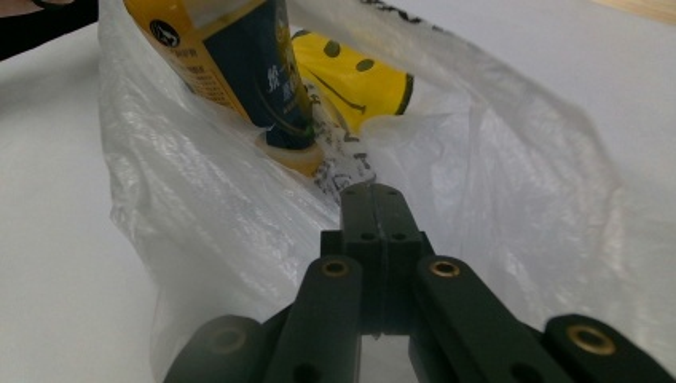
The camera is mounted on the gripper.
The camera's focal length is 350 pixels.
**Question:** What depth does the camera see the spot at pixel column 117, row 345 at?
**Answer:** Around 17.5 cm.

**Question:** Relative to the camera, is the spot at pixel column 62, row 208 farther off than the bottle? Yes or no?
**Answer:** Yes.

